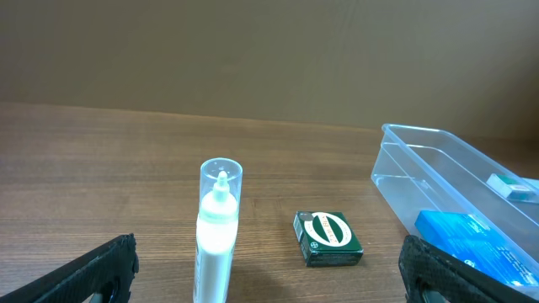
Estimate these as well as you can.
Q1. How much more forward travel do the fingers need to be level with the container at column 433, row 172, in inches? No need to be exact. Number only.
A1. 8

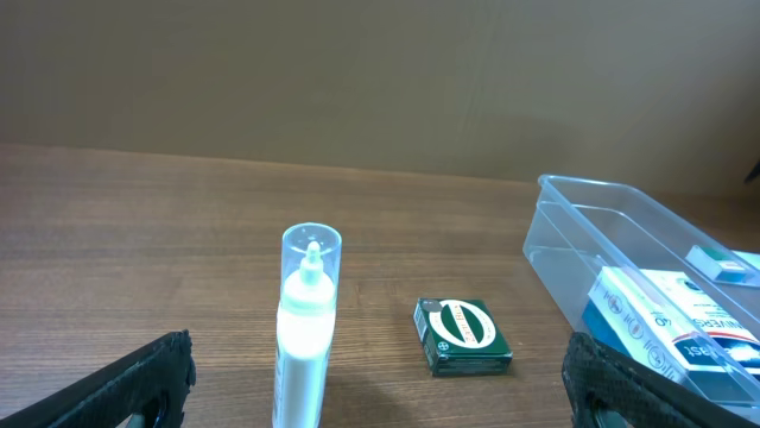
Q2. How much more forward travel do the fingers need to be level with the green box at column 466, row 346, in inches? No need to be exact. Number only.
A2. 6

